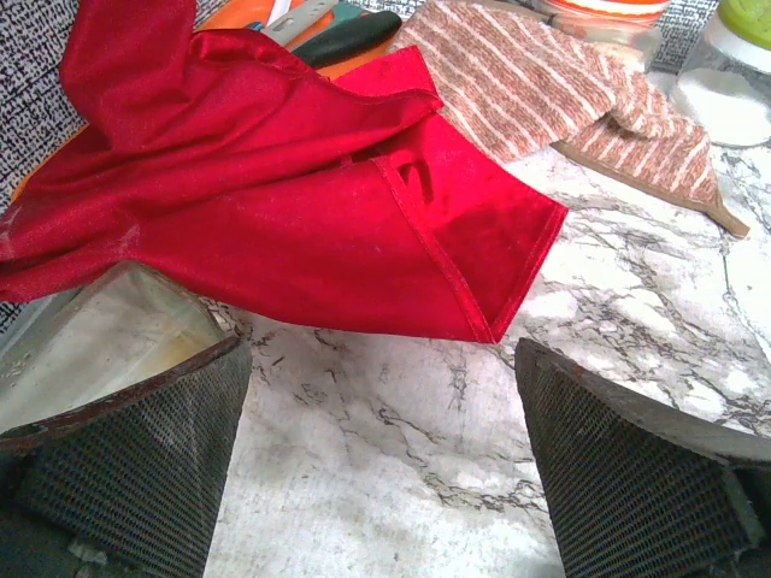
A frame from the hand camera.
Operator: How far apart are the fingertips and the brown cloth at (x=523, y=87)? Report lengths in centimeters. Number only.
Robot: 24
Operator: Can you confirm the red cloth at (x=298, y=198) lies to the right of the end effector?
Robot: no
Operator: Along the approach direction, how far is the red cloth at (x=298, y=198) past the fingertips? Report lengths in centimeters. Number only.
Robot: 10
